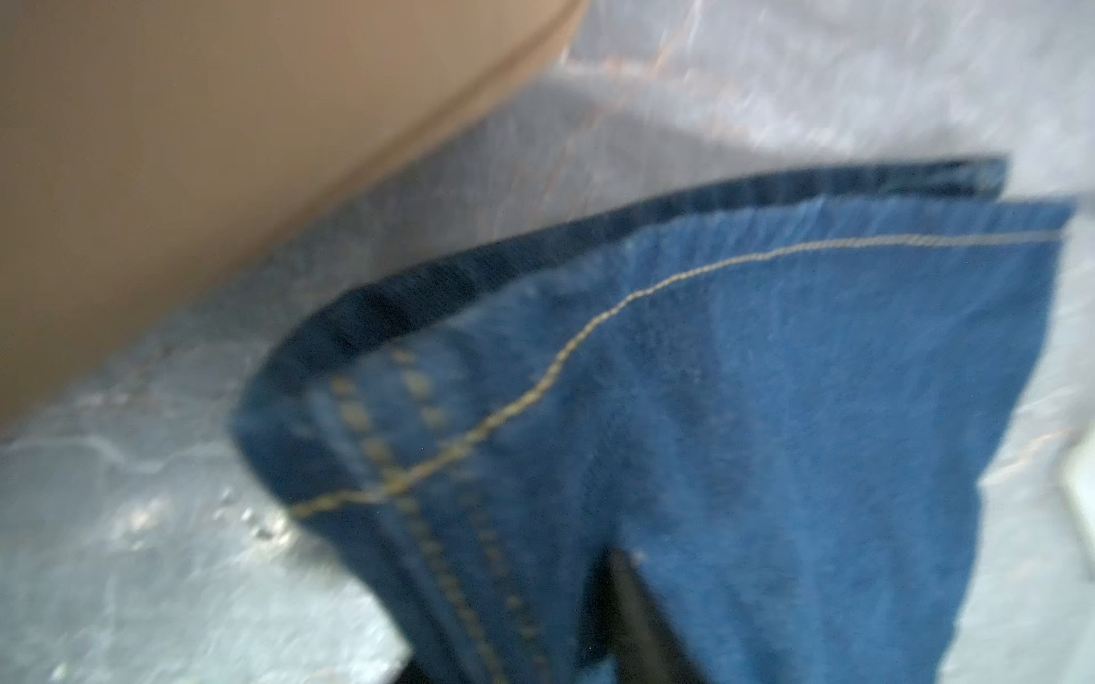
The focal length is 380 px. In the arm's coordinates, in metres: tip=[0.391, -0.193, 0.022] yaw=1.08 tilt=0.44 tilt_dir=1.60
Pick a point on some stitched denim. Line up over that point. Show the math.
Stitched denim: pixel (771, 414)
Where the gripper would land: (527, 525)
Offset right in the picture ~ 0.075 m
Offset up in the picture ~ 0.024 m
Picture right, in the arm's axes = (cos(yaw), sin(yaw)) = (cos(1.08), sin(1.08)) = (0.471, 0.882)
Picture up, in the arm's axes = (-sin(yaw), cos(yaw)) = (-0.882, 0.471)
Move = offset right * picture right + offset up * picture up = 0.075 * (0.471, 0.882) + 0.024 * (-0.882, 0.471) = (0.014, 0.077) m
Goal = tip + move = (0.391, -0.193) + (0.014, 0.077) = (0.405, -0.116) m
Length of the move = sqrt(0.014**2 + 0.077**2) = 0.078 m
Lined up before the move (within 0.02 m)? 0.078 >= 0.02, so no
